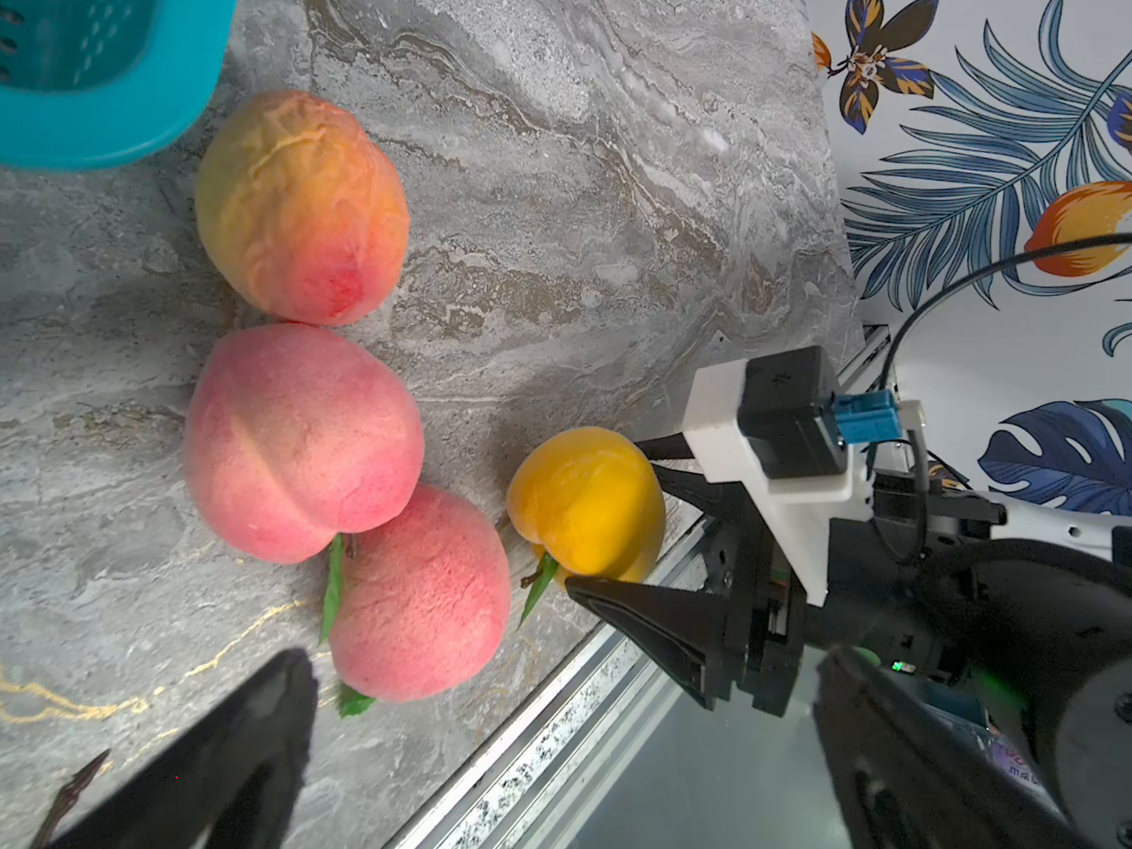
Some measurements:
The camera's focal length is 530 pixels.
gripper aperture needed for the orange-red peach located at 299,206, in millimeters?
Approximately 65 mm
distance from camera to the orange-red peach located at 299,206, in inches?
Approximately 6.4 in
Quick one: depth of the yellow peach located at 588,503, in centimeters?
Approximately 24.6 cm
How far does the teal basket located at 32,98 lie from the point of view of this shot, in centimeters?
Approximately 9.9 cm
